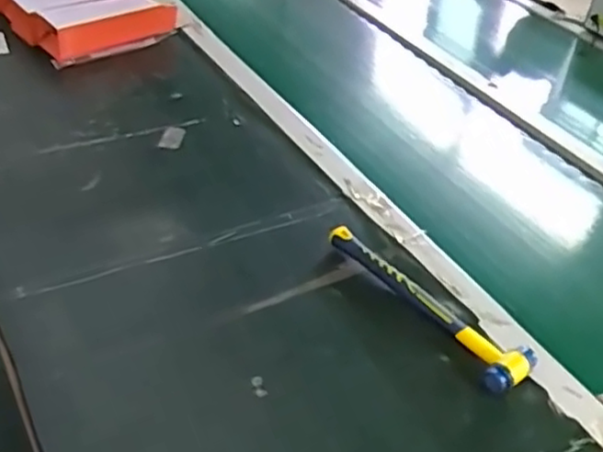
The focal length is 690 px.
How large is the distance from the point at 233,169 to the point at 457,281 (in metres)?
0.313

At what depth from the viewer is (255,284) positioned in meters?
0.689

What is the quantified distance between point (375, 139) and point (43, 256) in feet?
1.661

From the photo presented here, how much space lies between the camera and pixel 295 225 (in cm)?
77.7

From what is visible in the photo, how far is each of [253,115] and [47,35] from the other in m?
0.338

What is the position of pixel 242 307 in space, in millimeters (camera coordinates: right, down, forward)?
(-57, 79, 667)

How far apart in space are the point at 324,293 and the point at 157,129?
1.170 ft

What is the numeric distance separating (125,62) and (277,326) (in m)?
0.575

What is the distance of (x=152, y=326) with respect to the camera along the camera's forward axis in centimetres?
64.0

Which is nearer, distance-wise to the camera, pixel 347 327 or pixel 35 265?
pixel 347 327

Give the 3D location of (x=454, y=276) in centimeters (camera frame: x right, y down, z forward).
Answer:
(16.7, 5.5, 74.6)

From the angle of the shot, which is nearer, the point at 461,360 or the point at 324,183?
the point at 461,360

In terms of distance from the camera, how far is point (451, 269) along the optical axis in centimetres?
74.8

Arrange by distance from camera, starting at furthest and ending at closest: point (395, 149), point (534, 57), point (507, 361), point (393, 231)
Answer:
point (534, 57), point (395, 149), point (393, 231), point (507, 361)

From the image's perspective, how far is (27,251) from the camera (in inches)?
32.03

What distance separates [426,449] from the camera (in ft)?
1.858

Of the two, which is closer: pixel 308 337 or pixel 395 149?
pixel 308 337

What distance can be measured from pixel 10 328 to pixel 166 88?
1.509 feet

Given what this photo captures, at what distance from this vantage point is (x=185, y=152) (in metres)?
0.886

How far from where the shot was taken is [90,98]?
96.3 centimetres

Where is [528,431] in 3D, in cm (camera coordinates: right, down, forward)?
(19.4, 17.6, 58.1)

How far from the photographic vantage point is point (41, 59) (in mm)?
1045

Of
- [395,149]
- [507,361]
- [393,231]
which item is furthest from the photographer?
[395,149]
